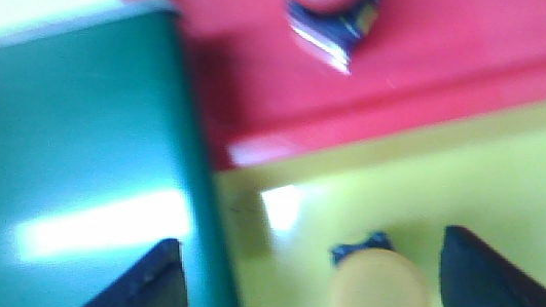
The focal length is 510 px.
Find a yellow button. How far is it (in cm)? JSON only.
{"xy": [379, 297], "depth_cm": 18.9}
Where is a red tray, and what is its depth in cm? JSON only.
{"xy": [510, 7], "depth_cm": 26.7}
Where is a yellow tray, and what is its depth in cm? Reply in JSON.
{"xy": [540, 179], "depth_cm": 26.2}
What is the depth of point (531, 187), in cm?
26.2
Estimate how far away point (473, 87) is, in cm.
24.0
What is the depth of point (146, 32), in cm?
20.7
